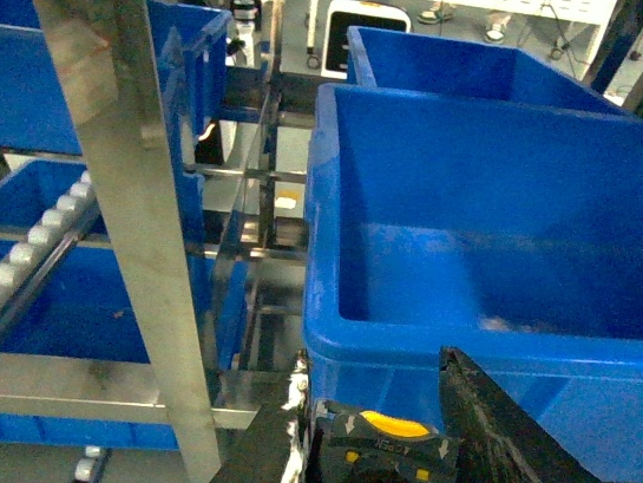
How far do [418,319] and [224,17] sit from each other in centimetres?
66.3

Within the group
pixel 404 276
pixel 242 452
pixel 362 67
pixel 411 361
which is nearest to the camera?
pixel 242 452

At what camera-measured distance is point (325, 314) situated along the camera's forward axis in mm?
237

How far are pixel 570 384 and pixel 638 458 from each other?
0.132m

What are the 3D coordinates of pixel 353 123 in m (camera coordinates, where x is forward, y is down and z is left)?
(0.525, -0.129, -0.035)

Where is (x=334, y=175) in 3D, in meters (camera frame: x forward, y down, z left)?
(0.351, -0.048, -0.010)

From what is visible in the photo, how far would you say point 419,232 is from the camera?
0.597m

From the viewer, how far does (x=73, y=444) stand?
2.410 ft

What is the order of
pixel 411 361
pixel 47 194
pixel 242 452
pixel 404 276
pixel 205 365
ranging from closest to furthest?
1. pixel 242 452
2. pixel 411 361
3. pixel 205 365
4. pixel 404 276
5. pixel 47 194

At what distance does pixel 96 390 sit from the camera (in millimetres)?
380

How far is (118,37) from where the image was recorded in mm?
171

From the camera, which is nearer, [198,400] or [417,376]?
[417,376]

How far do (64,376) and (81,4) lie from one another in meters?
0.322

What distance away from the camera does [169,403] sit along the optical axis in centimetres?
36.6

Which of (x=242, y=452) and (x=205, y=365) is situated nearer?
(x=242, y=452)

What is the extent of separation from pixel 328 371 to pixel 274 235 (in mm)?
1058

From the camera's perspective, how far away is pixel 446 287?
52.2cm

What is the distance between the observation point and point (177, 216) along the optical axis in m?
0.230

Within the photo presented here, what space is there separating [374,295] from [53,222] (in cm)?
39.1

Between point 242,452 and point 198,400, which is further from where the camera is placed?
point 198,400

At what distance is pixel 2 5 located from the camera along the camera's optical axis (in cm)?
89.3

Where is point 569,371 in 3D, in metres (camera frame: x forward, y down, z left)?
(0.224, 0.063, -0.120)

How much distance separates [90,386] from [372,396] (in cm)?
24.7
